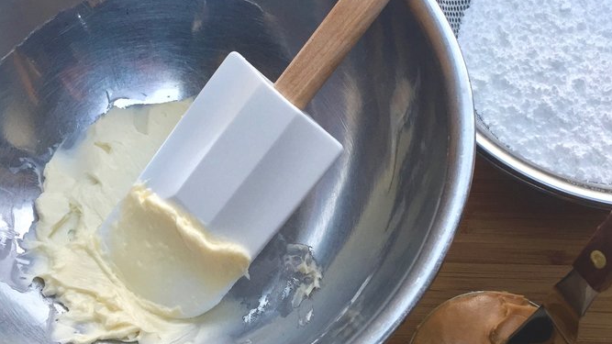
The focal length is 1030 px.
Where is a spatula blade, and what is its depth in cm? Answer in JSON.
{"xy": [236, 166], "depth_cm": 38.4}
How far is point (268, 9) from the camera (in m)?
0.438
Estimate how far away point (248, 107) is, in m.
0.380
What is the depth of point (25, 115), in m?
0.434
